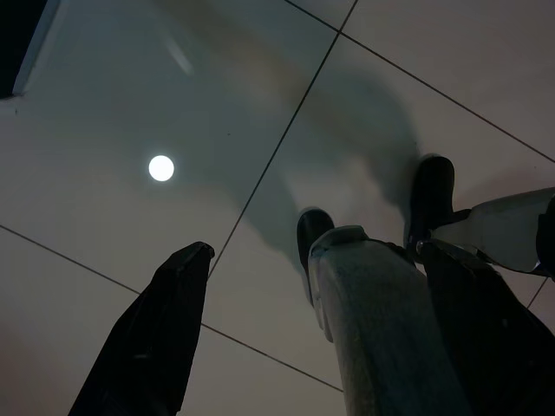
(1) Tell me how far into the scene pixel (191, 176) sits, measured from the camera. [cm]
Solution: Approximately 62.1 centimeters.
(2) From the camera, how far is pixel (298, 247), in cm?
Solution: That's 65.0 centimeters.
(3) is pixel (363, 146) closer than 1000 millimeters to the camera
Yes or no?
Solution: yes
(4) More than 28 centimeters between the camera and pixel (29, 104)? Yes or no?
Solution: yes
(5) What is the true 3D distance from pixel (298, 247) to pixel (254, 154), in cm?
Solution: Just about 18.8 centimeters.
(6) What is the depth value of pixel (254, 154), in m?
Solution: 0.621 meters, roughly.
